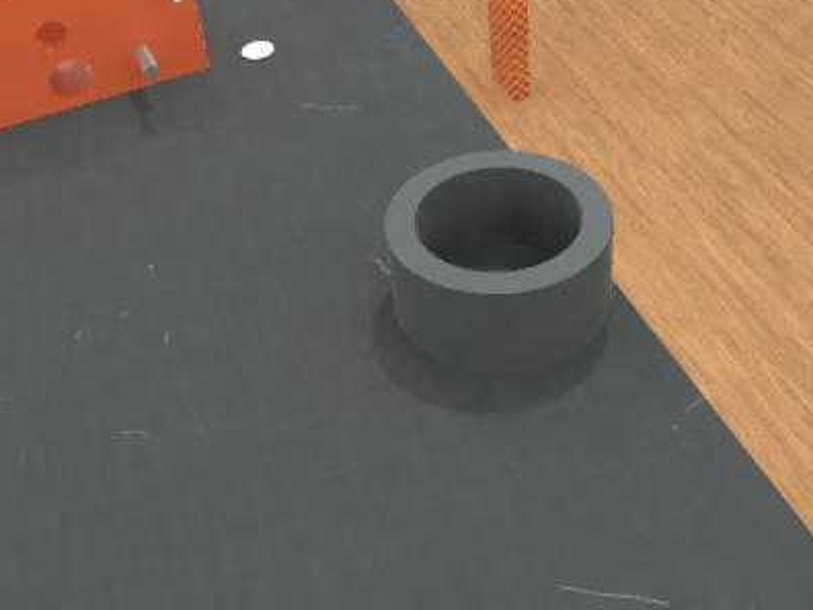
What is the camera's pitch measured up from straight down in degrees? 47 degrees
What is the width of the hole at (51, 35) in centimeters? 1.9 centimetres
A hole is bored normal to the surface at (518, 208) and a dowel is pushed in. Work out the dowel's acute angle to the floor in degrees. 0 degrees
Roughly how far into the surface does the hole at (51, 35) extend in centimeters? 0.9 centimetres
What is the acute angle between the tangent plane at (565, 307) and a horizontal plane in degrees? 90 degrees
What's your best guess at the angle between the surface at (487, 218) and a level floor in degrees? 90 degrees
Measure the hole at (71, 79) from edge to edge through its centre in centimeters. 2.7 centimetres
